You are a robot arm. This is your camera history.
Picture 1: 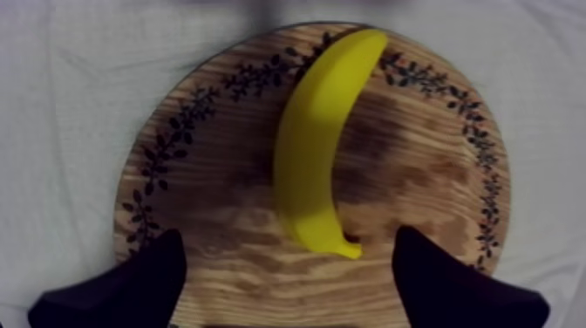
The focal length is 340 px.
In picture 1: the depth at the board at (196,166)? ~197 mm
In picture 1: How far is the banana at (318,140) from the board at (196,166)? ~76 mm
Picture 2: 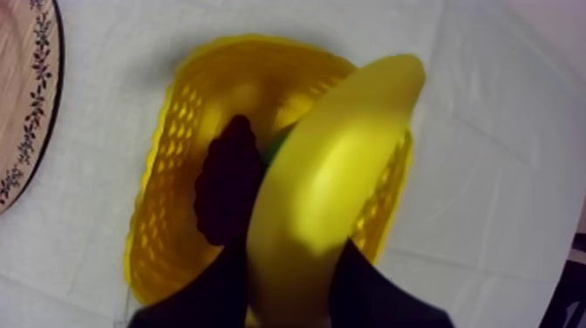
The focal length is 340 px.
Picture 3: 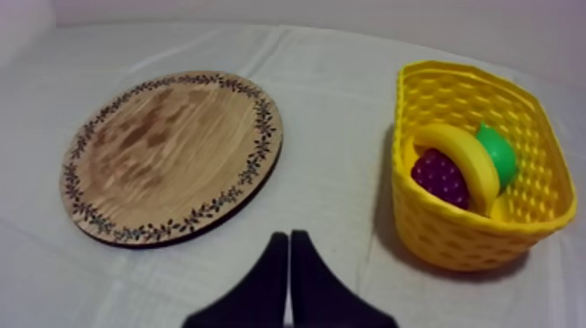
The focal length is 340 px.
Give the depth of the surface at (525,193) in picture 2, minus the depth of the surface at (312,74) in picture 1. 242 mm
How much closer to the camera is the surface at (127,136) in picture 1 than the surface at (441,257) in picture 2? 193 mm
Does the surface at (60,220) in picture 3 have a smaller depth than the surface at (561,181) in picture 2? Yes
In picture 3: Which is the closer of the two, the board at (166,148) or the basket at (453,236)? The basket
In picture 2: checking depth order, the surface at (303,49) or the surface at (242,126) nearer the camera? The surface at (303,49)
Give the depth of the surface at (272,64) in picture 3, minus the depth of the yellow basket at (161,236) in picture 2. 272 mm
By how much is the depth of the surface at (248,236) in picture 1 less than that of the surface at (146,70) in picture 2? 57 mm
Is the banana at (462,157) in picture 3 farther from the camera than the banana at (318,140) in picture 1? Yes
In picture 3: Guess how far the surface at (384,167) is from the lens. ~379 mm
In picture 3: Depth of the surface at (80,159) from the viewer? ~385 mm
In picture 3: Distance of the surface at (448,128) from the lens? ~343 mm
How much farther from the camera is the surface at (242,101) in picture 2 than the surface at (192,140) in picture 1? 105 mm
